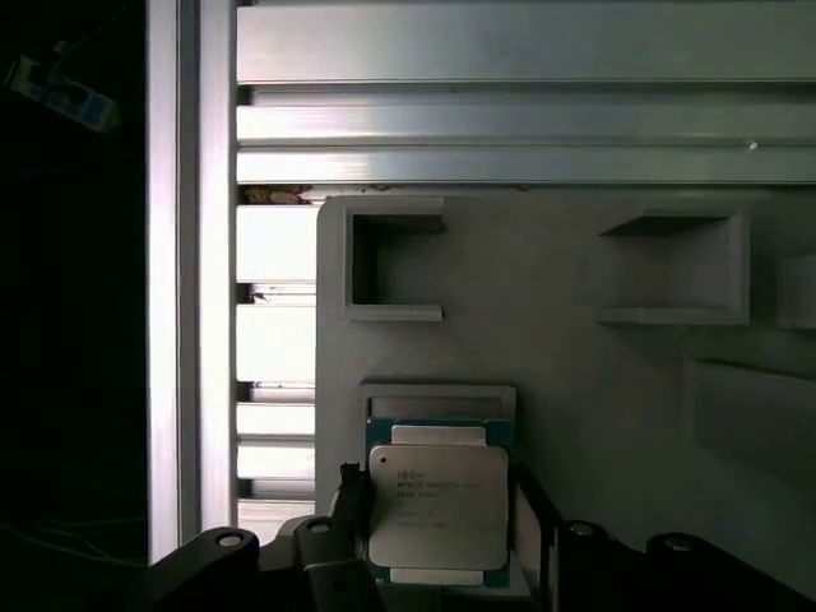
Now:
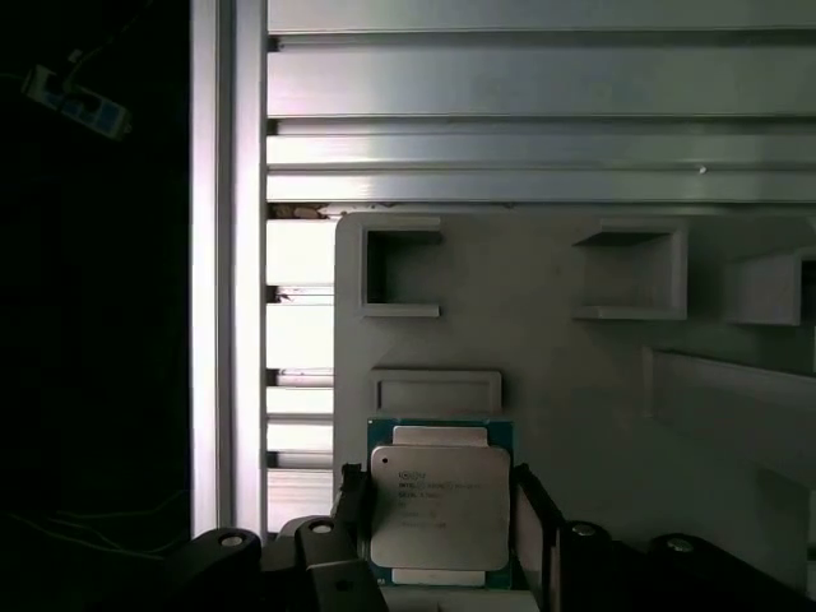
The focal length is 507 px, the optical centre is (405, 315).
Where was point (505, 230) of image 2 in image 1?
[520, 216]
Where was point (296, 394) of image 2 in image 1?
[272, 411]
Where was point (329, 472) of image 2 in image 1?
[309, 502]
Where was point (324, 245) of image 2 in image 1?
[305, 235]
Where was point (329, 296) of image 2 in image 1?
[311, 296]
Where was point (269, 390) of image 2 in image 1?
[240, 407]
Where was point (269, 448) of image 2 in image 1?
[240, 474]
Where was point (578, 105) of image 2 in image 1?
[605, 69]
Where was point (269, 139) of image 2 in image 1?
[240, 110]
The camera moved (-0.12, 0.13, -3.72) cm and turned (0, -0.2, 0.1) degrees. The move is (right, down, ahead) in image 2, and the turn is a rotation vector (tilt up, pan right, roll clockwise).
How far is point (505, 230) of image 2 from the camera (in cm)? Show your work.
Same point in image 1: (520, 216)
Lens distortion: small
With the camera's turn undone = (520, 216) rotated by (0, 0.2, -0.1) degrees = (522, 216)
Shift in x = 522 - 505 = 17 px
Pixels from centre = 522 - 405 = 117 px
Depth = (focal length · move right - pixels from centre · move ahead) / shift = (507 · (-0.12) - 117 · (-3.72)) / 17 = (-60.84 - (-435.24)) / 17 = 374.4 / 17 = 22.0 cm
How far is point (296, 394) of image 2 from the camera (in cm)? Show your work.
Same point in image 1: (272, 411)
Lens distortion: small
With the camera's turn undone = (272, 411) rotated by (0, 0.2, -0.1) degrees = (274, 411)
Shift in x = 274 - 296 = -22 px
Pixels from centre = 274 - 405 = -131 px
Depth = (focal length · move right - pixels from centre · move ahead) / shift = (507 · (-0.12) - (-131) · (-3.72)) / (-22) = (-60.84 - 487.32) / (-22) = -548.16 / (-22) = 24.9 cm
